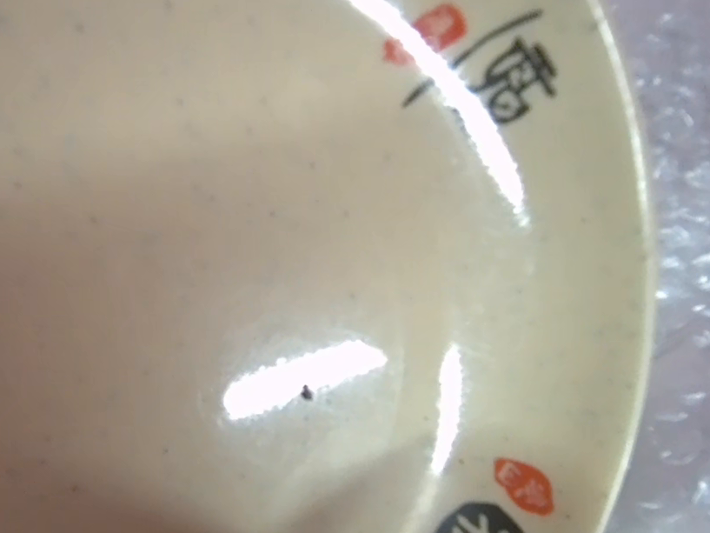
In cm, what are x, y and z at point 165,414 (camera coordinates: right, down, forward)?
(-2.8, 2.0, 8.1)

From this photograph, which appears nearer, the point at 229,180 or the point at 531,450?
the point at 229,180

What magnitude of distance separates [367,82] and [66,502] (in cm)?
7.0

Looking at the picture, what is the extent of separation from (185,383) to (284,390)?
1.5cm

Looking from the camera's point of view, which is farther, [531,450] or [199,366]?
[531,450]

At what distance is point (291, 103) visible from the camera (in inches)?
3.26

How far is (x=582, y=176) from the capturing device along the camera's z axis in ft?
0.30

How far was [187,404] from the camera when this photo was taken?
0.08 metres

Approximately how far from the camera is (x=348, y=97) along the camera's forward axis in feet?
0.28

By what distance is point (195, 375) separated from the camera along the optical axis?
83 mm

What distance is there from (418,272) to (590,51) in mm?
36

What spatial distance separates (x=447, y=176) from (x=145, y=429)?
57 mm

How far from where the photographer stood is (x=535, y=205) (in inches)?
3.70

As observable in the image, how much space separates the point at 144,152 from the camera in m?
0.08

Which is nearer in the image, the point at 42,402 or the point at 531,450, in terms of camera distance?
the point at 42,402

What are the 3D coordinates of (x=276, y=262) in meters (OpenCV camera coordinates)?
(-0.012, -0.001, 0.086)

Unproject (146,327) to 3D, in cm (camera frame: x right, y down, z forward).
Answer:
(-3.0, 0.8, 7.9)

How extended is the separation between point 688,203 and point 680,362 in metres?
0.03

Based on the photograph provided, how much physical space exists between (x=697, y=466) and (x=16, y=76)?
14.8 centimetres

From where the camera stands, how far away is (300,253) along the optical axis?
0.09 metres

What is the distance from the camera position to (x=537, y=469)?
0.10 m
